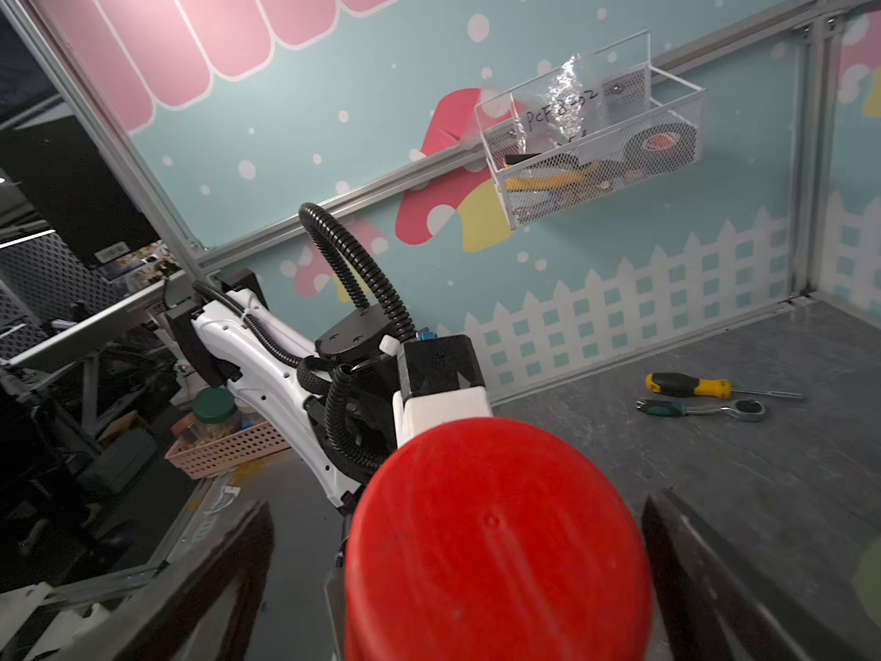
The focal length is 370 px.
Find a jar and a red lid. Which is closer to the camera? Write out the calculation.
Jar: pixel (217, 414), depth ~ 76.3 cm
Red lid: pixel (499, 565), depth ~ 7.2 cm
Depths: 7.2 < 76.3
Closer to the camera: red lid
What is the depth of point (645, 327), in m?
0.74
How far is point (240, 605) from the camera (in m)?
0.08
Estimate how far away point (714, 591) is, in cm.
7.0
